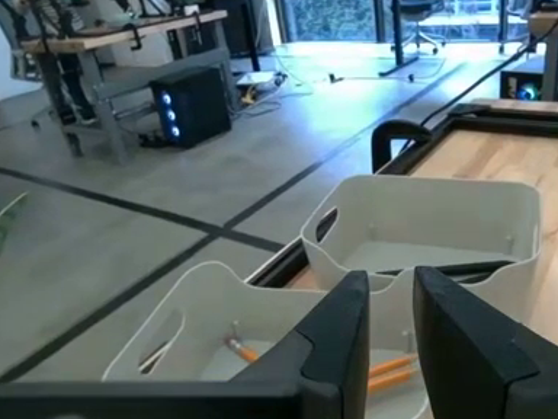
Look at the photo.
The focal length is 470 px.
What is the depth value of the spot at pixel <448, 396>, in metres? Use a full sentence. From where the picture was taken, the spot at pixel <448, 396> is about 0.08 metres away.
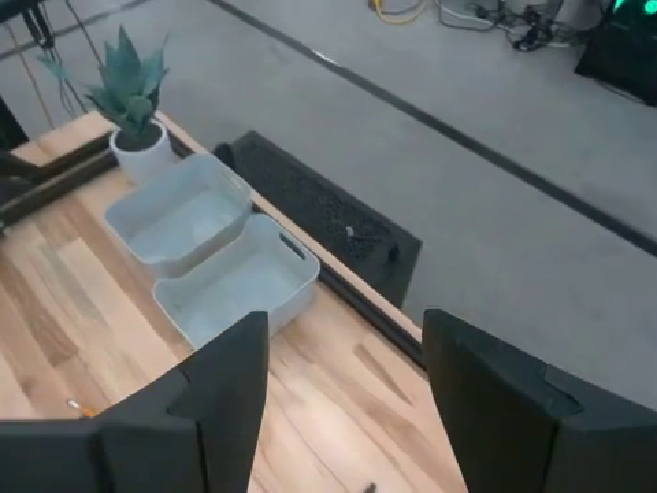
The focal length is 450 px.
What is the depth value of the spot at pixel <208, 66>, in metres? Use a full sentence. From where the picture was taken, the spot at pixel <208, 66> is about 2.54 metres away.
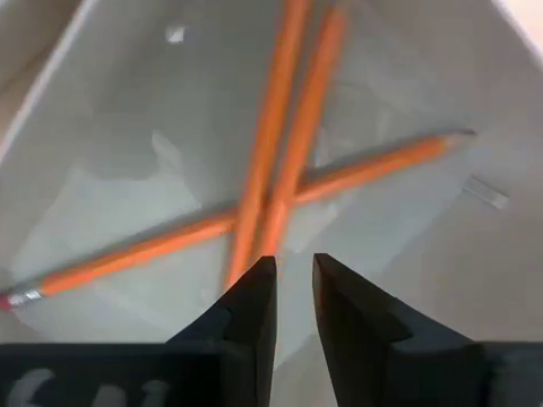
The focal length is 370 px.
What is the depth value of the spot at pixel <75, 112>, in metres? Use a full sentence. From where the picture was taken, the spot at pixel <75, 112> is about 0.12 metres away.
